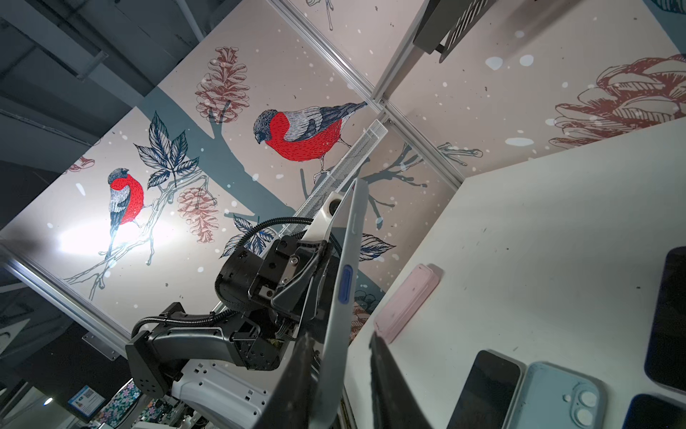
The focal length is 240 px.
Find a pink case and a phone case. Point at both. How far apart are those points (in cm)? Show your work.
Pink case: at (418, 286), depth ~ 59.0 cm
Phone case: at (561, 401), depth ~ 27.1 cm
Difference across the image ~ 6.5 cm
Depth difference = 59.0 - 27.1 = 31.9 cm
Total distance = sqrt(difference across the image**2 + depth difference**2) = sqrt(6.5**2 + 31.9**2) = 32.6 cm
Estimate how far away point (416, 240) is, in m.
0.868
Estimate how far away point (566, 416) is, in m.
0.259
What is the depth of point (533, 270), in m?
0.403
